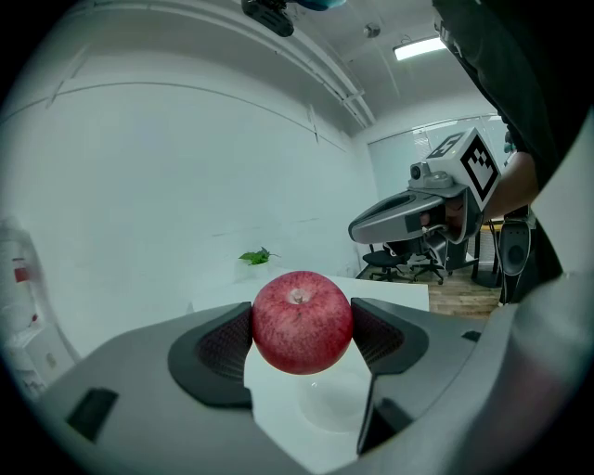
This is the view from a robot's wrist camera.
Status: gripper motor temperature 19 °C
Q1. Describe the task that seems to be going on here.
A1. A gripper is picking up or moving a red apple over a white table.

Q2. Which is more close to camera, the spot at pixel [204, 263] or the spot at pixel [365, 160]?
A2. the spot at pixel [204, 263]

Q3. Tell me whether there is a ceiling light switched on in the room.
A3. Yes, a bright ceiling light is on.

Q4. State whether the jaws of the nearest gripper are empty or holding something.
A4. Holding something

Q5. How far is the spot at pixel [381, 189] from where the picture was taken?
A5. 2.29 metres

Q6. Depth to the spot at pixel [269, 238], please.
A6. 1.00 metres

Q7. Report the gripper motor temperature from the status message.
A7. The gripper motor temperature is 19 °C.

Q8. Depth order question: does the apple @ [301, 322] come after the spot at pixel [313, 130] going away from the camera?
A8. no

